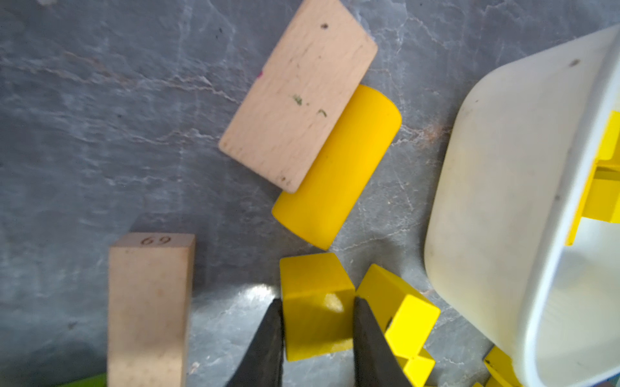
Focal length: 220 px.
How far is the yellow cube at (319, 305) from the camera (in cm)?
8.8
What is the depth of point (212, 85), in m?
0.088
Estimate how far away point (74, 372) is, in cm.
8.9
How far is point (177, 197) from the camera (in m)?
0.091
